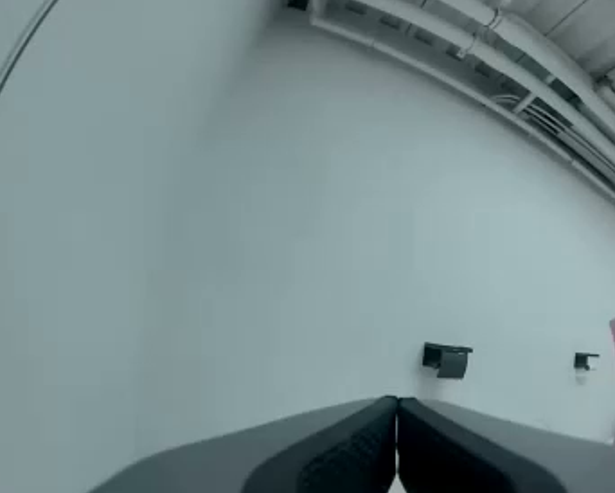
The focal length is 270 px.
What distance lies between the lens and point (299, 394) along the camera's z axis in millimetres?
882

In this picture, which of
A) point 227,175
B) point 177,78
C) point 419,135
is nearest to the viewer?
point 177,78

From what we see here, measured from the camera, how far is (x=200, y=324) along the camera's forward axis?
911mm

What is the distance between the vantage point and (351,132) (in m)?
1.140

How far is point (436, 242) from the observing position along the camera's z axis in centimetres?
106.5

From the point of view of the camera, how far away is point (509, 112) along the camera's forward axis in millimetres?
1218

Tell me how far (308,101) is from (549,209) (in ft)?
4.863

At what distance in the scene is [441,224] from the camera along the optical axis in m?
1.088

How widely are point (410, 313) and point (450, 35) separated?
130.1 cm

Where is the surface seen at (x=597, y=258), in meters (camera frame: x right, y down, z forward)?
(1.964, 0.040, 1.183)

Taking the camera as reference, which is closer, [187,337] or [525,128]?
[187,337]

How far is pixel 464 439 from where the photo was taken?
2.30 inches

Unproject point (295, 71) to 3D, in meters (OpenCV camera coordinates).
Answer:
(-0.090, -0.805, 1.183)

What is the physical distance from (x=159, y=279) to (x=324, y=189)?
67.2 centimetres

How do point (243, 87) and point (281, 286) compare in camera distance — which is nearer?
point (281, 286)

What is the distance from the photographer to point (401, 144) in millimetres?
1157

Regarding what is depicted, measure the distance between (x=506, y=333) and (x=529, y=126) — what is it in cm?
126.7

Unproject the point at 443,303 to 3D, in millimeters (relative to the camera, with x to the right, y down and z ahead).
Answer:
(551, 234, 1003)

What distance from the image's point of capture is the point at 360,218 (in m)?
1.051

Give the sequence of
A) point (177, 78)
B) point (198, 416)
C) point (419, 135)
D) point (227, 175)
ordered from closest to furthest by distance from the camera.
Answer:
point (177, 78), point (198, 416), point (227, 175), point (419, 135)

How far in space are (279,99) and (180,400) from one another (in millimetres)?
1199

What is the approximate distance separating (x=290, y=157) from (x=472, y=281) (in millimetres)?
937

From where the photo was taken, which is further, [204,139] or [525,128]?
[525,128]
